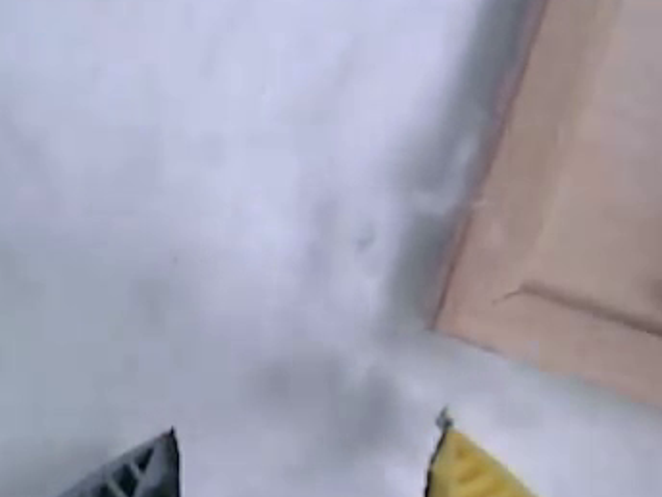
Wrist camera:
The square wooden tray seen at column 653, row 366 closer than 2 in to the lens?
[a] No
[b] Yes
[a] No
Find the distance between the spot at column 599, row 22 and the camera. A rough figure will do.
5 in
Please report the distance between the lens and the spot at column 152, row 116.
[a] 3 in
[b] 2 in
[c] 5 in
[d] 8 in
[c] 5 in
